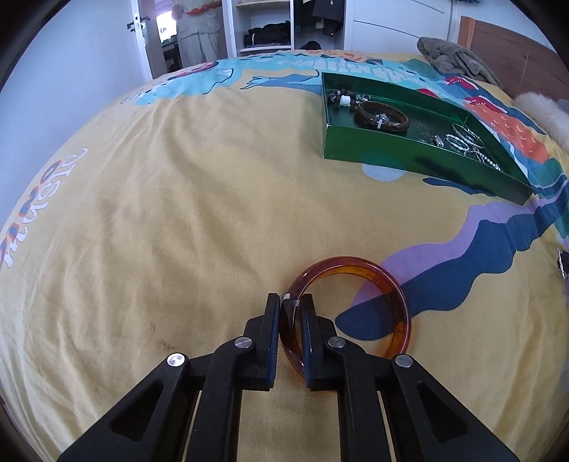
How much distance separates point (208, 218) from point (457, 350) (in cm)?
19.6

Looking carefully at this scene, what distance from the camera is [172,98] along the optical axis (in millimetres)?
311

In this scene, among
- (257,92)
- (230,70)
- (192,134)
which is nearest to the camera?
(192,134)

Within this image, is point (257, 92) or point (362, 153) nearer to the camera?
point (362, 153)

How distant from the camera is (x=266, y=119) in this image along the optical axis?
0.231 meters

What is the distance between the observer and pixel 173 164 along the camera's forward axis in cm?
18.8

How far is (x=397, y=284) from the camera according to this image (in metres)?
0.119

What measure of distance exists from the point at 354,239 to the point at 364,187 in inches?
2.07

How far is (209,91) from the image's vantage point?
1.040 ft

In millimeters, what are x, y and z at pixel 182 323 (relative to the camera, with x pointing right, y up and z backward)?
(-63, -48, -112)

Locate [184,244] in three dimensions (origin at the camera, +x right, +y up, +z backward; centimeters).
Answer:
(-7.3, -0.1, -14.0)

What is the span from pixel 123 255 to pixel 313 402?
6.41 inches

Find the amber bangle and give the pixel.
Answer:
(347, 309)

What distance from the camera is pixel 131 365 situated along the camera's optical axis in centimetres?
9.2

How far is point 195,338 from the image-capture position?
10.9cm

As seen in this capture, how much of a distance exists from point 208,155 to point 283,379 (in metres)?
0.201

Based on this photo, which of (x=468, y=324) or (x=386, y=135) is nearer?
(x=468, y=324)

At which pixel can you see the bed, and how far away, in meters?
(178, 213), 0.154 meters

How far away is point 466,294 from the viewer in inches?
4.44
